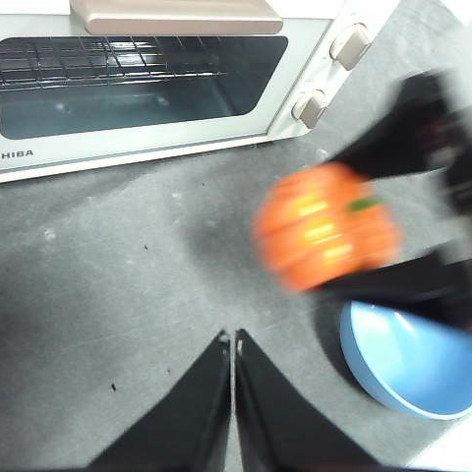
how far till the fingertips are even with the beige bar handle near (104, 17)
[m] A rough figure will do.
0.16

Please give the horizontal and the vertical move that line up the jaws with the beige bar handle. [m] A rough figure will do. Positive means right and down.
(-0.07, -0.10)

In the direction the gripper is pointing, how far off is the blue bowl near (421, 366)? [m] A rough figure will do.
0.25

hmm, the blue bowl... left of my hand or right?
right

